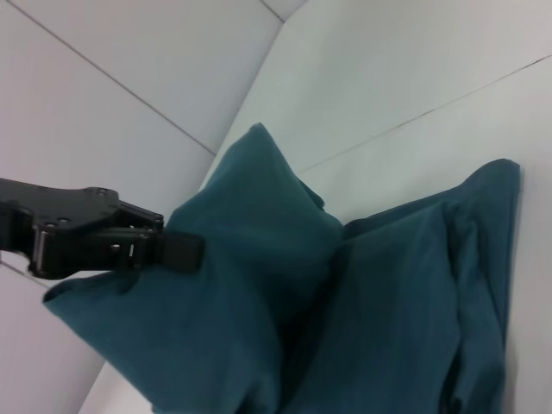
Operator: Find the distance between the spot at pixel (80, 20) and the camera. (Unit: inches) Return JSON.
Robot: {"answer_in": 39.9}
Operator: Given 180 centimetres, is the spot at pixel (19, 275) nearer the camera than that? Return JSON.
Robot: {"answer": true}
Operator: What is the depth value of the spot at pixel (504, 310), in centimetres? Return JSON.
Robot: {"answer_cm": 31.5}
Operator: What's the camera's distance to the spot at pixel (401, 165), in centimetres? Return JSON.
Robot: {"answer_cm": 50.0}
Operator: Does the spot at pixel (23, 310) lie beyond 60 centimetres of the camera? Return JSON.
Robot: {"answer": true}
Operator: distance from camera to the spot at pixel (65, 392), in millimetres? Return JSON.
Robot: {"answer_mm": 917}
